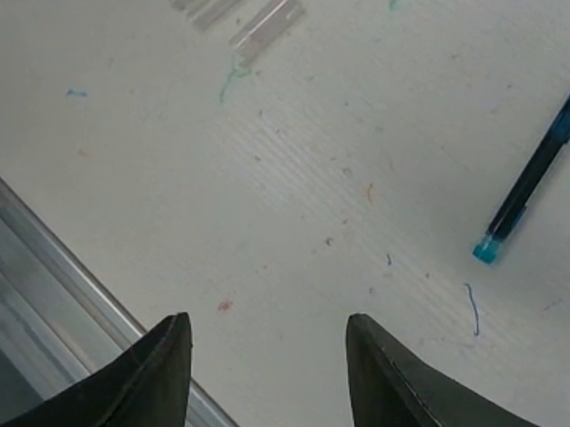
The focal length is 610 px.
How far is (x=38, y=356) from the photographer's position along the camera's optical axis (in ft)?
1.279

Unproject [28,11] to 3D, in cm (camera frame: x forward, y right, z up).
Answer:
(38.3, -16.3, 12.8)

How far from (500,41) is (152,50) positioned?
0.186m

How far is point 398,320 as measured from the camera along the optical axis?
11.51 inches

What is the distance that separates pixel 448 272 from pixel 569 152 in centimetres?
7.3

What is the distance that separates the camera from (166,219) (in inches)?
13.62

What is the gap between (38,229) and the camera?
15.21 inches

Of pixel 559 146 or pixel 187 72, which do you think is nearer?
pixel 559 146

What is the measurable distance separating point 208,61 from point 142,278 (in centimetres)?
13.0

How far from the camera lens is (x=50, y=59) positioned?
0.377 meters

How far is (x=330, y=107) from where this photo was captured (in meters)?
0.301

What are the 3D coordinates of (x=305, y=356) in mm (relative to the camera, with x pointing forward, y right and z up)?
(314, 10, -73)

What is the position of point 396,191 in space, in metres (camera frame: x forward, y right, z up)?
(0.289, 0.052, 0.010)

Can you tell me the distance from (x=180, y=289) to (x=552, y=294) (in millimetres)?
192

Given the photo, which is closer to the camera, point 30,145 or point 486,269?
point 486,269

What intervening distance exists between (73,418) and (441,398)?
0.171ft

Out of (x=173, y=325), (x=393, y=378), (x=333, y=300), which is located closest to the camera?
(x=393, y=378)

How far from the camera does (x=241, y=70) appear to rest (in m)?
0.320

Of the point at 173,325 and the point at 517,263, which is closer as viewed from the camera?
the point at 173,325

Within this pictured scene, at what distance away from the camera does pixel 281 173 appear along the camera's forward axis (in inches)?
12.36

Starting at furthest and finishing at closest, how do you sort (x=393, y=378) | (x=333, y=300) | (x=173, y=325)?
(x=333, y=300), (x=173, y=325), (x=393, y=378)

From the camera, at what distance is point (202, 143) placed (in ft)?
1.093

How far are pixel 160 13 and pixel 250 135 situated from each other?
0.090m
